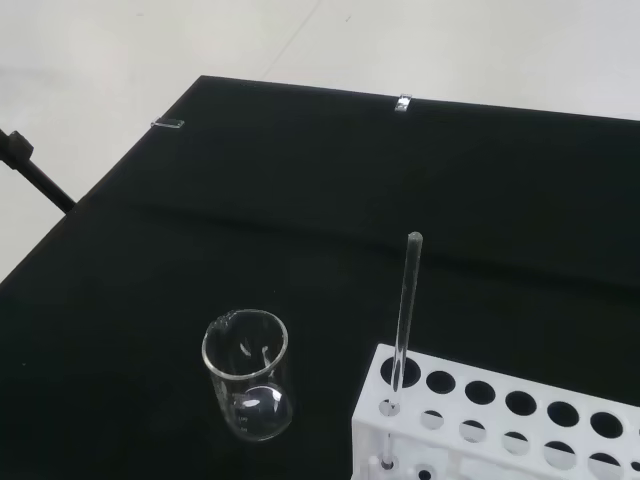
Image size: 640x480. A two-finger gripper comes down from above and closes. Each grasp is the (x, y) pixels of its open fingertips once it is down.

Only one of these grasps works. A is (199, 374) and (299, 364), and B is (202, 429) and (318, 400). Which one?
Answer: A

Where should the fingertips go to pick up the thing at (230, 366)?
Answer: [[195, 376], [302, 349]]

